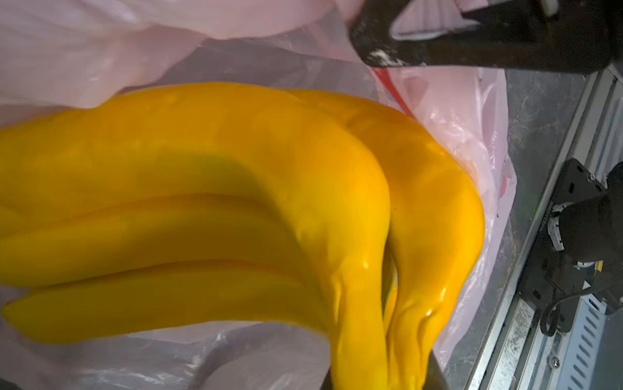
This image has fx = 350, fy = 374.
> How much extra distance from the camera does the point at <549, 325> have compared with the point at <64, 24>?
1. 402 mm
2. 240 mm
2.
> Distance of the point at <183, 122> from camera < 50 mm?
1. No
2. Yes
1.
> Is it the point at <480, 380> or the point at <538, 139> that's farther from the camera?
1. the point at <480, 380>
2. the point at <538, 139>
2.
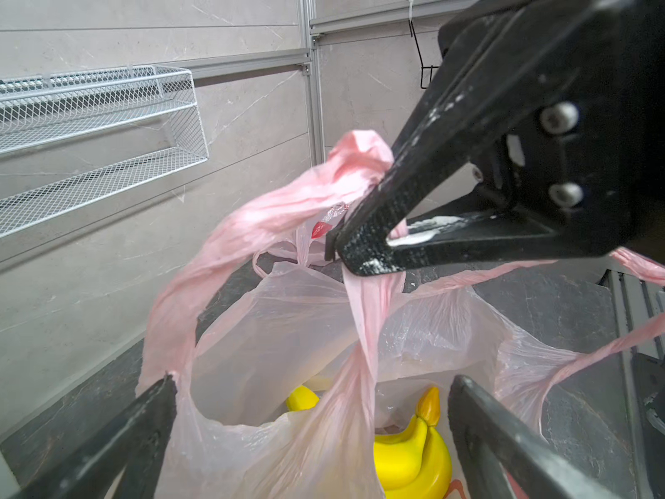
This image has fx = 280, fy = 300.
> How much extra distance from the camera does the point at <141, 210> have compared with the point at <479, 409>?
1. 198 mm
2. 877 mm
3. 417 mm
4. 94 mm
3.
> Distance of the point at <450, 36> from camera < 230 mm?
1. Yes
2. No
1.
> Is it the point at <369, 96> or the point at <488, 428> that's farther from the camera?
1. the point at <488, 428>
2. the point at <369, 96>
2.
